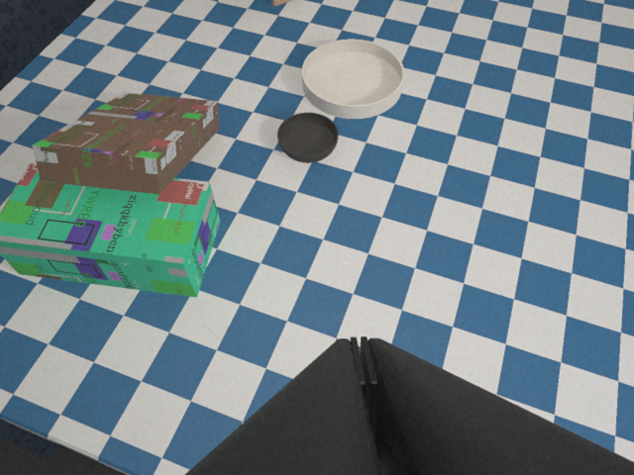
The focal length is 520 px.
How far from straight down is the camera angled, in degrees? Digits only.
34
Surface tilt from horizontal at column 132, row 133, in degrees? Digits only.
26
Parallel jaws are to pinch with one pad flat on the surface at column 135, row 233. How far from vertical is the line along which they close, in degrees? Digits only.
0
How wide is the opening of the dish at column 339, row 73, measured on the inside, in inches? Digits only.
4
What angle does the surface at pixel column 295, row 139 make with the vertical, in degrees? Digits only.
90
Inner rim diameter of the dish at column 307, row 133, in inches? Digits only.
2
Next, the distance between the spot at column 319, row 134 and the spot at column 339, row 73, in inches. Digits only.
3
